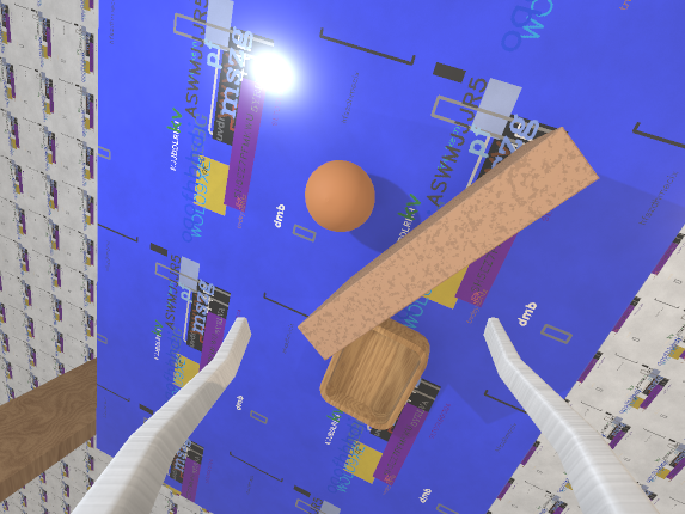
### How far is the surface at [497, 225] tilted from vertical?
About 90°.

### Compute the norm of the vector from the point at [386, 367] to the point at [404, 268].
About 8 inches.

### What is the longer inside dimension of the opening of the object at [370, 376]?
About 4 inches.

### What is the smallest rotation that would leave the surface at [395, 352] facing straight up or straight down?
About 0°.

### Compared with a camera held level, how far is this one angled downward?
About 65°.

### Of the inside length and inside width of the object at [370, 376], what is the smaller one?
About 3 inches.

